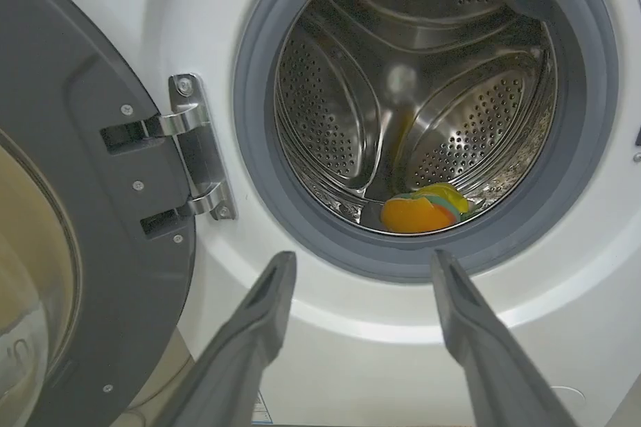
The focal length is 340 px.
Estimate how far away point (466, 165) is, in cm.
70.0
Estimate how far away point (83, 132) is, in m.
0.23
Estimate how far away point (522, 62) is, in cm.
60.4
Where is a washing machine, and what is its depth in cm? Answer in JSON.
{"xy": [183, 137], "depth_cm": 31.1}
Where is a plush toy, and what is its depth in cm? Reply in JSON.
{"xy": [426, 210], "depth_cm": 57.8}
